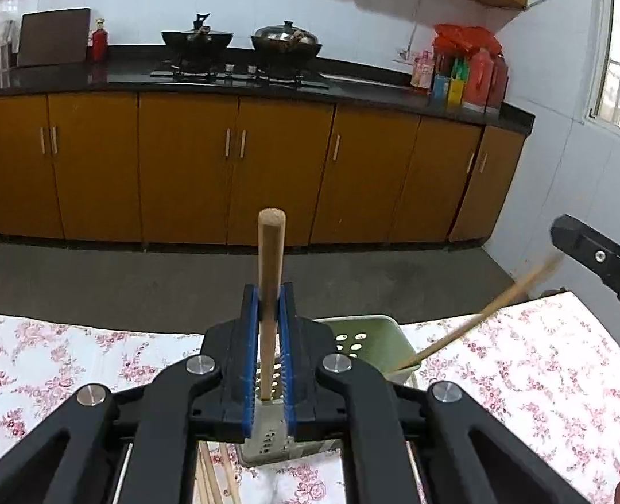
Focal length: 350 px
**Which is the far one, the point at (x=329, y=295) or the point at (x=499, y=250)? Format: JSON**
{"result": "point at (x=499, y=250)"}

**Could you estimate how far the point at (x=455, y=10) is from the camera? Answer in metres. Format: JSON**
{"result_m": 1.68}

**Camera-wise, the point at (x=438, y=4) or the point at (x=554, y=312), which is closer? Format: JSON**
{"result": "point at (x=554, y=312)"}

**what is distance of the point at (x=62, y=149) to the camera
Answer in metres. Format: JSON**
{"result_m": 1.10}

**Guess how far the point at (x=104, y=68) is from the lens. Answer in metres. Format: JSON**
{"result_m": 1.22}

